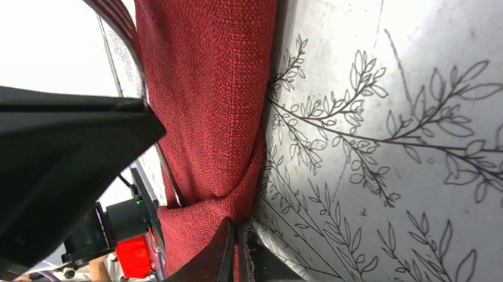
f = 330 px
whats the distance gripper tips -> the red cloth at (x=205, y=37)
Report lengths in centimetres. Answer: 8.0 centimetres.
